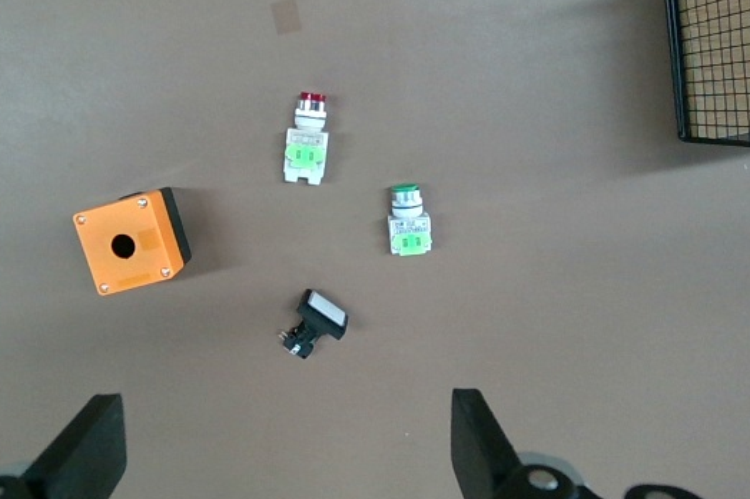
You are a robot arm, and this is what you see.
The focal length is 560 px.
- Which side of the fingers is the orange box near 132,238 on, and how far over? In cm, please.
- left 15.9 cm
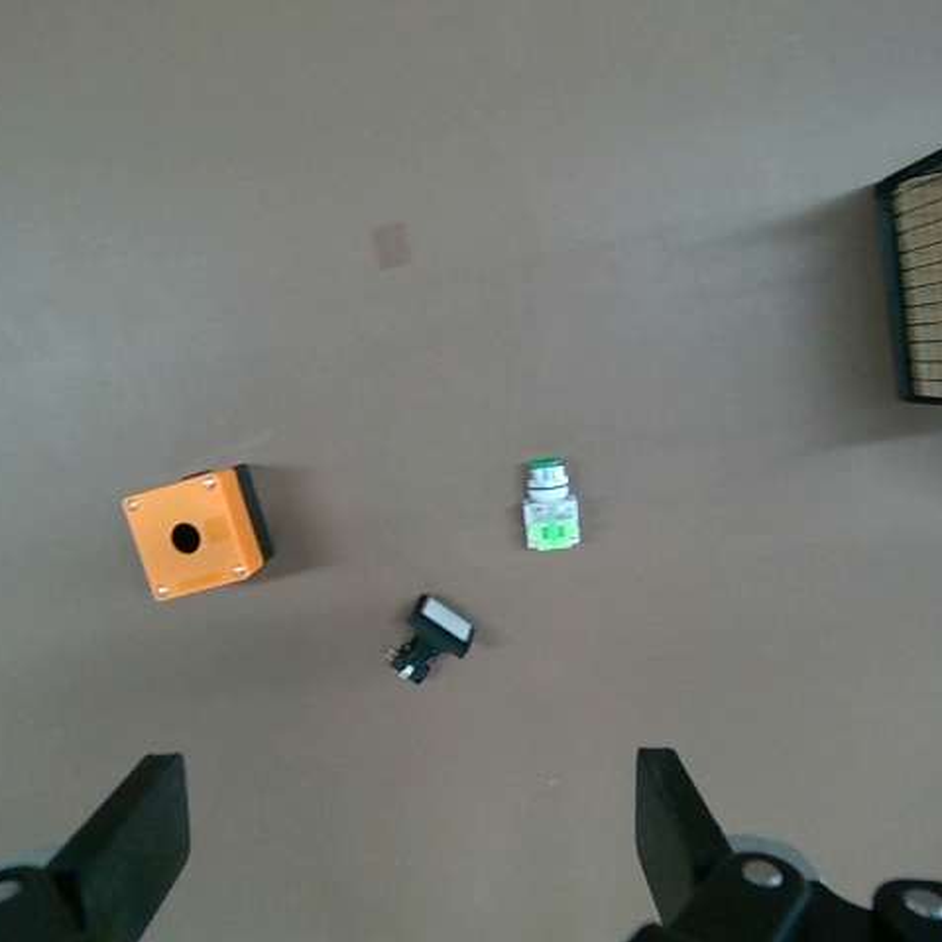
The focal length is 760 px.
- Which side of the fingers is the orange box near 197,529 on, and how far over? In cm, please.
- left 17.4 cm
